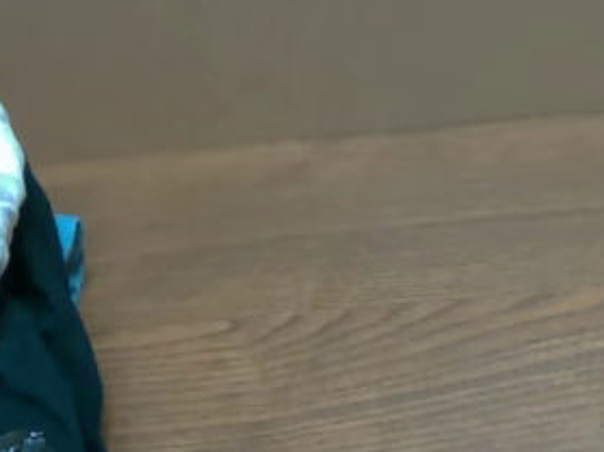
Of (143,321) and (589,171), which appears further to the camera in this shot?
(589,171)

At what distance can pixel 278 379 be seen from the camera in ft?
1.190

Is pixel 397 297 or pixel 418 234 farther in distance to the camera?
pixel 418 234

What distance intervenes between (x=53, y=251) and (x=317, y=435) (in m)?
0.178

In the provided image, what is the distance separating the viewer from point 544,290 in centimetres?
38.9

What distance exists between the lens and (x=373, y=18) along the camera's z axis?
570 mm

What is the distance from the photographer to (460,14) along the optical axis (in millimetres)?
563

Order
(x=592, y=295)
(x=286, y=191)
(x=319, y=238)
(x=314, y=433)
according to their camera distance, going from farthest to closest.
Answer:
(x=286, y=191), (x=319, y=238), (x=592, y=295), (x=314, y=433)

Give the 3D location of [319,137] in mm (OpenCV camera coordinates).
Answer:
(17, -78, 624)

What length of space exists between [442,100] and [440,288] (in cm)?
24.5

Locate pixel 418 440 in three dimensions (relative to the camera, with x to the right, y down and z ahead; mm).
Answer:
(53, 97, 312)

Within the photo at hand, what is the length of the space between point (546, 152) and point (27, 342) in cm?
40.0

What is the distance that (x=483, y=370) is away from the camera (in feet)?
1.127

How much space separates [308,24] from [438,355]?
0.324m

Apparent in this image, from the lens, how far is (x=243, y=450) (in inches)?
12.78

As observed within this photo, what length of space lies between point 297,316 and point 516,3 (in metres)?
0.329

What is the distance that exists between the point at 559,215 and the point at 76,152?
0.420m

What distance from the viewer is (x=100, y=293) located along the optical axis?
0.458m

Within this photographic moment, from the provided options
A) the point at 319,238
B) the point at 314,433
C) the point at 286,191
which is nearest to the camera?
the point at 314,433

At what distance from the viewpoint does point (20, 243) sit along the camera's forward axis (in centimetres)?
37.5

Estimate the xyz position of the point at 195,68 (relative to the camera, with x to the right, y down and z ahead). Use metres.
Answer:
(-0.086, -0.132, 0.602)

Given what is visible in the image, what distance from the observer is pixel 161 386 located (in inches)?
14.67

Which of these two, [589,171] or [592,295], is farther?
[589,171]
